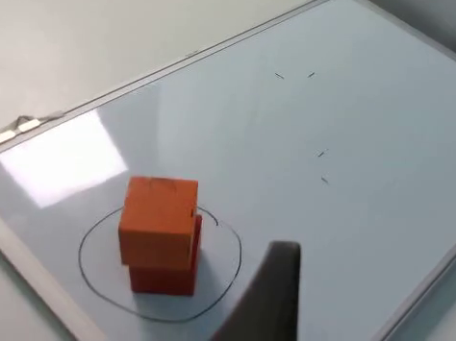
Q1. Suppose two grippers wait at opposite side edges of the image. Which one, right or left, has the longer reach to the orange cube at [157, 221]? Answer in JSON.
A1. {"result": "right"}

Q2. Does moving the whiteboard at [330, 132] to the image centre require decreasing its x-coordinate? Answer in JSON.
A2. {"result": "yes"}

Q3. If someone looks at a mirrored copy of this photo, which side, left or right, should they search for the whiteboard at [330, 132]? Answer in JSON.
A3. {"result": "left"}

